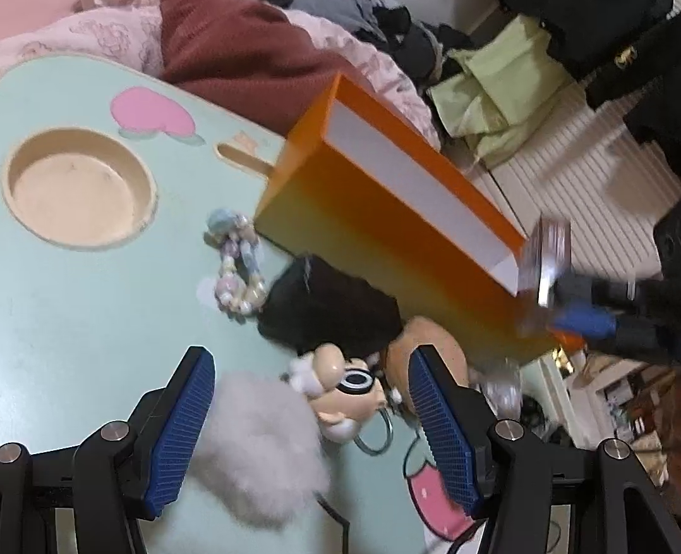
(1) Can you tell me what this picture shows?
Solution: A gripper with blue-padded fingers hovers over a mint-coloured tabletop holding an orange box, a beaded bracelet, a fluffy pale pom-pom, a dark item and a cartoon figure keychain, with fabrics and clothes in the background and another gripper-like device at the right.
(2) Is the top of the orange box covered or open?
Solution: The orange box is open at the top, showing its pale inside.
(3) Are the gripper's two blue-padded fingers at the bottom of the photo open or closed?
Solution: They're open, spread apart.
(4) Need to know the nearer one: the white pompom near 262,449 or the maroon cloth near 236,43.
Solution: white pompom
